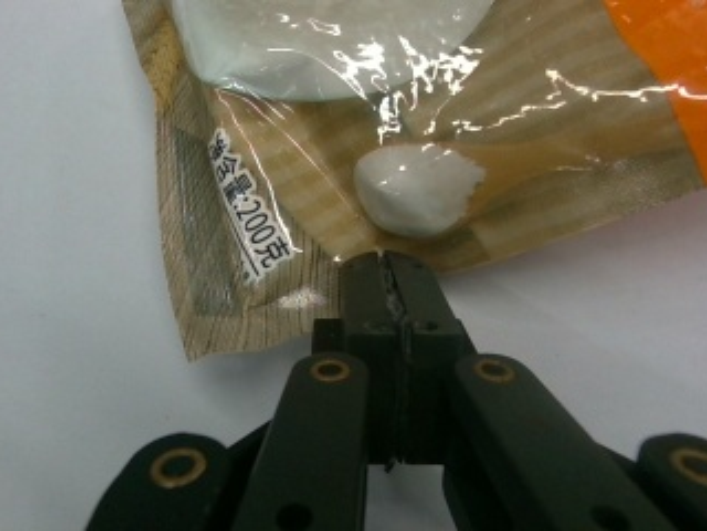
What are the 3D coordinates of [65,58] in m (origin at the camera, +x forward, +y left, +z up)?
(0.157, 0.096, 0.069)

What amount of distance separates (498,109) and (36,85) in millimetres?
147

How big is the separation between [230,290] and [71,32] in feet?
0.407

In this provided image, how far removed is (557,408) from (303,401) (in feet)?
0.110

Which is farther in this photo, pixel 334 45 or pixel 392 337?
pixel 334 45

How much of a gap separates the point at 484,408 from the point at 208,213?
0.069 m

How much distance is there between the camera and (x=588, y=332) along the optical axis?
113 mm

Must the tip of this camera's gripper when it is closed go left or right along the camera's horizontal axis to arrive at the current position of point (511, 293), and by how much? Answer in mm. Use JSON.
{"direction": "right", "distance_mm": 33}

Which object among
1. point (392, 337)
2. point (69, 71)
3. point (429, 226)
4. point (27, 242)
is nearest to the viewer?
point (392, 337)

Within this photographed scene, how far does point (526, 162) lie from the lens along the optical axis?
96mm

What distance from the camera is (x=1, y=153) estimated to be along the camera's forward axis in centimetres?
14.5

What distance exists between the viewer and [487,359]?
7.4 centimetres

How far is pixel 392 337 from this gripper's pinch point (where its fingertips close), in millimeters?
39

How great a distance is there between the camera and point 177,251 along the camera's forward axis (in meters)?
0.102

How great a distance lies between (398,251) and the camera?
95mm

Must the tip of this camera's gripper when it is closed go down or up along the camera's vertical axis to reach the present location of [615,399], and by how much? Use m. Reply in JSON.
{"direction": "down", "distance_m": 0.023}

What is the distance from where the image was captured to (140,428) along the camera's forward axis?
11.4cm

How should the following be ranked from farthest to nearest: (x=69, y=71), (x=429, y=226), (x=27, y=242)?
1. (x=69, y=71)
2. (x=27, y=242)
3. (x=429, y=226)

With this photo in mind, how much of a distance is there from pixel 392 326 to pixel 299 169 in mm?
51

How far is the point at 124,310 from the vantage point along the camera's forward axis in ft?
0.408

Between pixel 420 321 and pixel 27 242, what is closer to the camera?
pixel 420 321

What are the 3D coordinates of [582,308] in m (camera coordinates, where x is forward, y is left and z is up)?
(0.115, -0.054, -0.010)

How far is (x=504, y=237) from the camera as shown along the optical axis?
0.332 ft

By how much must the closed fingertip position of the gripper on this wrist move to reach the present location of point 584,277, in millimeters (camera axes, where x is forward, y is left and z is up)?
(5, -50, 3)

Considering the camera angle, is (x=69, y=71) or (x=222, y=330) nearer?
(x=222, y=330)

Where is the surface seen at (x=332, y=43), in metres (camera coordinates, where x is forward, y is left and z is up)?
(0.109, 0.005, 0.051)
